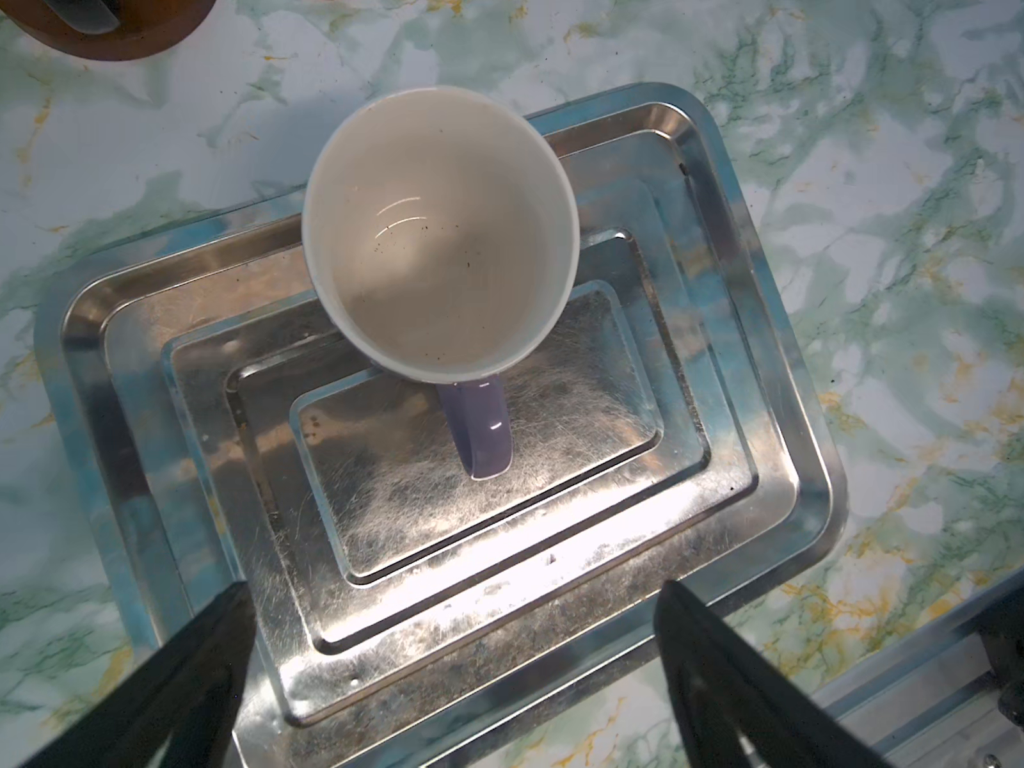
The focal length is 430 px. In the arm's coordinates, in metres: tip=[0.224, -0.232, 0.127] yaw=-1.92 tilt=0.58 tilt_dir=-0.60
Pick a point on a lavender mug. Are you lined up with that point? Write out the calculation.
Lavender mug: at (441, 222)
Going straight down, the gripper lands at: (408, 492)
Error right in the image ≈ 0.014 m
Error up in the image ≈ 0.122 m
Image right, in the arm's axes = (cos(yaw), sin(yaw)) = (cos(-1.92), sin(-1.92)) = (-0.342, -0.940)
Image up, in the arm's axes = (-sin(yaw), cos(yaw)) = (0.940, -0.342)
Move = error right × image right + error up × image up = 0.014 × (-0.342, -0.940) + 0.122 × (0.940, -0.342) = (0.110, -0.055) m
New position = tip + move = (0.224, -0.232) + (0.110, -0.055) = (0.334, -0.287) m
Distance to move = √(0.110² + (-0.055)²) = 0.123 m
Lined up (within 0.02 m)? 0.123 ≥ 0.02, so no
